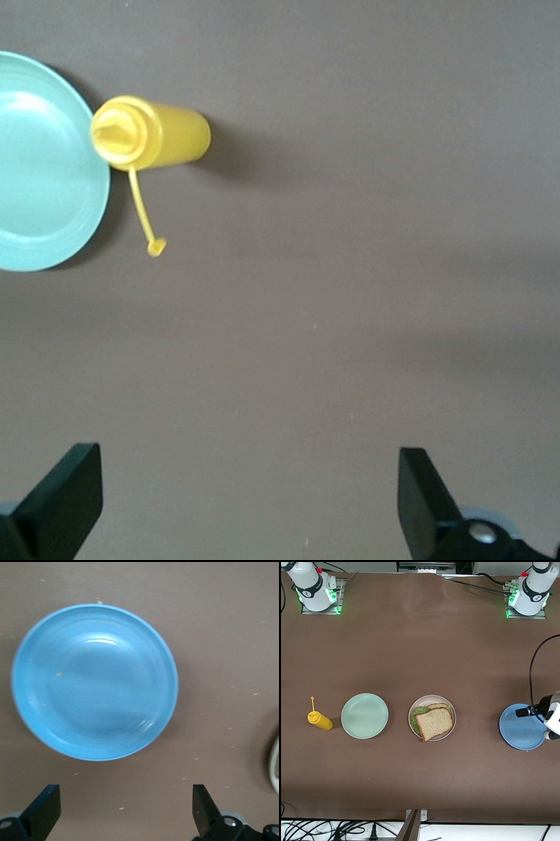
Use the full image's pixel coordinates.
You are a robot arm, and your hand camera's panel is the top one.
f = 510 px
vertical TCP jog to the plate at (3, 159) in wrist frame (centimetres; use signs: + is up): 13
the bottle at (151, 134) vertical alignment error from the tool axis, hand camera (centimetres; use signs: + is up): 13
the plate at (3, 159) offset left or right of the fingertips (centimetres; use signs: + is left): 26
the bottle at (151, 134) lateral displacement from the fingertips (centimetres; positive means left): 8
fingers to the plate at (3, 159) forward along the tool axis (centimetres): 34
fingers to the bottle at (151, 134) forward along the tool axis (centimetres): 18
